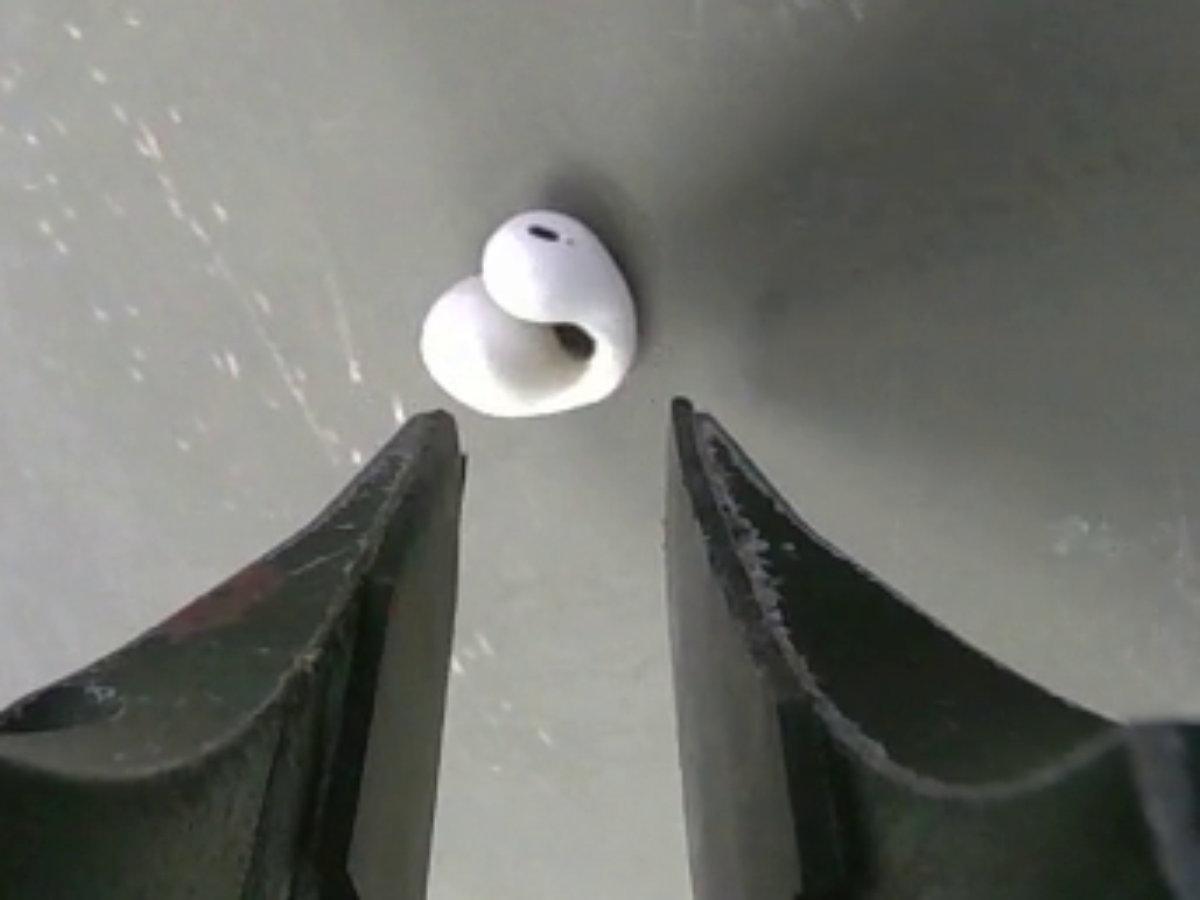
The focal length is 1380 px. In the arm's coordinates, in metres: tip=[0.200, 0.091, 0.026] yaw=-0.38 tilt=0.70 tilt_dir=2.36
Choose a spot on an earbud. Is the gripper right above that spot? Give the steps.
Earbud: at (533, 337)
Where the gripper would land: (630, 375)
Error right in the image ~ -0.011 m
Error up in the image ~ 0.002 m
Image right, in the arm's axes = (cos(yaw), sin(yaw)) = (cos(-0.38), sin(-0.38)) = (0.929, -0.371)
Image up, in the arm's axes = (-sin(yaw), cos(yaw)) = (0.371, 0.929)
Move = error right * image right + error up * image up = -0.011 * (0.929, -0.371) + 0.002 * (0.371, 0.929) = (-0.009, 0.006) m
Goal = tip + move = (0.200, 0.091) + (-0.009, 0.006) = (0.191, 0.097) m
Length of the move = sqrt((-0.009)**2 + 0.006**2) = 0.011 m
Lined up (within 0.02 m)? 0.011 < 0.02, so yes
